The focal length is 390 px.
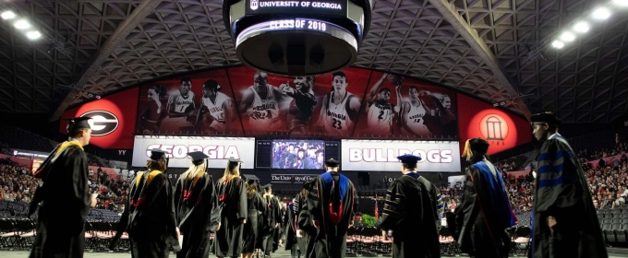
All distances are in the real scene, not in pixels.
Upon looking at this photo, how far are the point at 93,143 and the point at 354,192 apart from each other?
2771cm

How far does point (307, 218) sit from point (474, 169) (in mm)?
2522

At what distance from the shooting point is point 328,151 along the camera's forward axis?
2748cm

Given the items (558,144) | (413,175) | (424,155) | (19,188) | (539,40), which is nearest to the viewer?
(558,144)

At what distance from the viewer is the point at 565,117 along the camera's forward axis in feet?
97.6

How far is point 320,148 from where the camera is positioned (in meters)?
27.3

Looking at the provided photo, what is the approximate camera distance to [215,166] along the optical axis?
90.9 ft

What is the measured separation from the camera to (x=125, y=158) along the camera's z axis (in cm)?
2842

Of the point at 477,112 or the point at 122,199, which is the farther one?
the point at 477,112

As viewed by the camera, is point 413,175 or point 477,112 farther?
point 477,112

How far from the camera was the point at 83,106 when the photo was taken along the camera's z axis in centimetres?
2952

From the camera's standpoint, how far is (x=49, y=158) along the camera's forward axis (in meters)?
3.71

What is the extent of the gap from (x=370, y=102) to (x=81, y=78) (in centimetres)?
2004

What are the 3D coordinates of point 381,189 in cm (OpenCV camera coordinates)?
(461, 411, 2655)

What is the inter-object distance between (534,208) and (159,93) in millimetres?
29838

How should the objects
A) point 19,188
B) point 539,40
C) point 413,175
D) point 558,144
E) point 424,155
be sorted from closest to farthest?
point 558,144, point 413,175, point 19,188, point 539,40, point 424,155

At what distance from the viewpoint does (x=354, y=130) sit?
2900 cm

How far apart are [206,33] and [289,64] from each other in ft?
63.2

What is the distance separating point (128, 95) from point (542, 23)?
28279mm

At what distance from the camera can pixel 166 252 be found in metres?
4.55

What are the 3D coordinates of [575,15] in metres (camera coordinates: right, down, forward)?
(13.93, -6.07, 20.78)

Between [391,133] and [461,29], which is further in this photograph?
[391,133]

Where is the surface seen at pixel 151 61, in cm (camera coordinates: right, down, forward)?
(-1162, -487, 2800)
